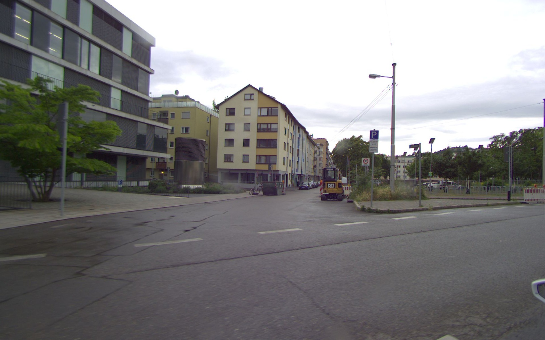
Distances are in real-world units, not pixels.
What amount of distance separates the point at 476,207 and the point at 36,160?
2132cm

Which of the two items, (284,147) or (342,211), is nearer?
(342,211)

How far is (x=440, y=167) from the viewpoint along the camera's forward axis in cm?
4074

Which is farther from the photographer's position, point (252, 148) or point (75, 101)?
point (252, 148)

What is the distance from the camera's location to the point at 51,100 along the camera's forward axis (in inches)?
490

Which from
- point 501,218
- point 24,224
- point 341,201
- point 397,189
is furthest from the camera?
point 397,189

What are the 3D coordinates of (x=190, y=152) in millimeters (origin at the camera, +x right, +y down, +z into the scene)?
(-9209, -2035, 30508)

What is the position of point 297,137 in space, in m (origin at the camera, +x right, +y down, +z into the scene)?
(5.35, -7.88, 66.71)

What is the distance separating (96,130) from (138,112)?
24.3 meters

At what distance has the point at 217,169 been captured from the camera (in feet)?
210

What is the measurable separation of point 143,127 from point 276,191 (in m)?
17.1

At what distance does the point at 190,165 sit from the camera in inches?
1198

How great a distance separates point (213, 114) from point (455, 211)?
5521 cm

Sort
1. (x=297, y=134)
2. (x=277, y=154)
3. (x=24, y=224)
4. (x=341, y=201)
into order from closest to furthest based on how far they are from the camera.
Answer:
(x=24, y=224) < (x=341, y=201) < (x=277, y=154) < (x=297, y=134)

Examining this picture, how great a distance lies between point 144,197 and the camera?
54.4ft

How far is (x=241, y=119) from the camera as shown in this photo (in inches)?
2001

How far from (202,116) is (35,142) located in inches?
1866

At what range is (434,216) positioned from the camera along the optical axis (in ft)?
35.4

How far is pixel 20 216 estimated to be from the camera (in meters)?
8.41

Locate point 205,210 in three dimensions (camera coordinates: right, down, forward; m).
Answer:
(-2.95, 1.57, 11.99)

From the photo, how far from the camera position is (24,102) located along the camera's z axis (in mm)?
11598

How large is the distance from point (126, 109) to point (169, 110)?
21596 millimetres
